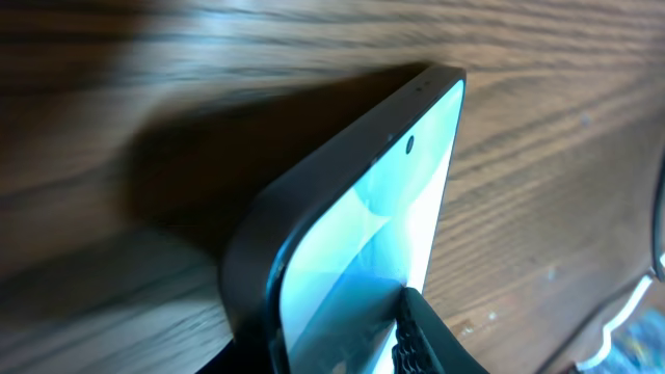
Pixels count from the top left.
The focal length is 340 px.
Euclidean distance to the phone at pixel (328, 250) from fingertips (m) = 0.04
